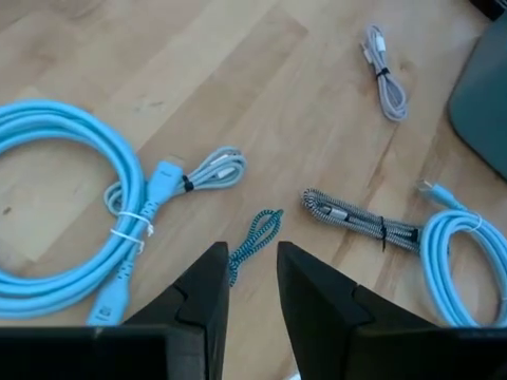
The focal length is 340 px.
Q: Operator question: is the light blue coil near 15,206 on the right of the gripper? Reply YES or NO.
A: NO.
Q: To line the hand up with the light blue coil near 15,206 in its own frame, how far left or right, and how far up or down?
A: Left 0.151 m / down 0.033 m.
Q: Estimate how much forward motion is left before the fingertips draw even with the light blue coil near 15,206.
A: 0.119 m.
